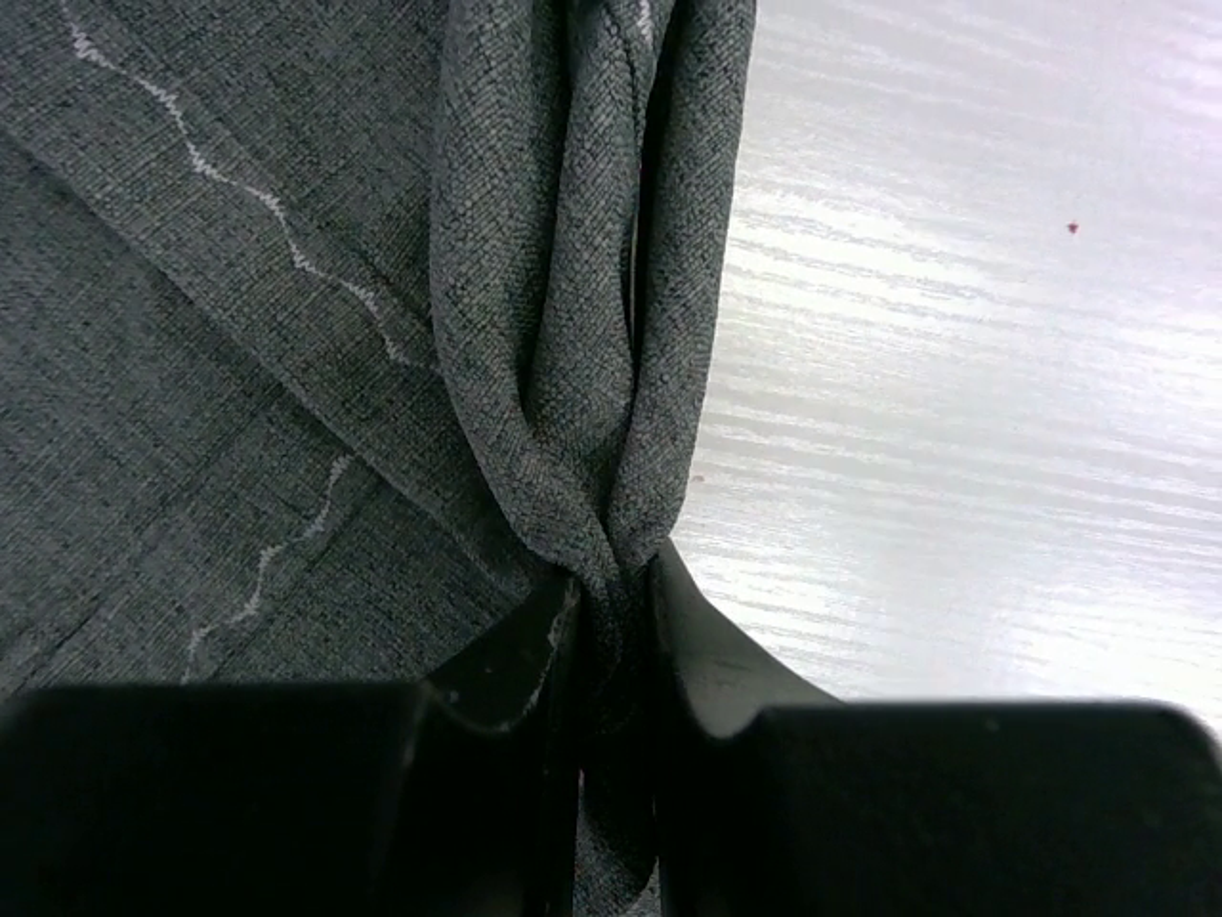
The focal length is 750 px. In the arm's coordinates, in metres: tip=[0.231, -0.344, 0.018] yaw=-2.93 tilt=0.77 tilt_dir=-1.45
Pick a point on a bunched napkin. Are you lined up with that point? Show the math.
Bunched napkin: pixel (249, 402)
Where the gripper would land if lowered vertically: (613, 555)
Error right in the image ≈ -0.069 m
Error up in the image ≈ 0.031 m
Image right, in the arm's axes = (cos(yaw), sin(yaw)) = (cos(-2.93), sin(-2.93)) = (-0.978, -0.210)
Image up, in the arm's axes = (-sin(yaw), cos(yaw)) = (0.210, -0.978)
Move = error right × image right + error up × image up = -0.069 × (-0.978, -0.210) + 0.031 × (0.210, -0.978) = (0.074, -0.016) m
Goal = tip + move = (0.231, -0.344) + (0.074, -0.016) = (0.305, -0.360) m
Length of the move = √(0.074² + (-0.016)²) = 0.076 m
Lined up (within 0.02 m)? 0.076 ≥ 0.02, so no
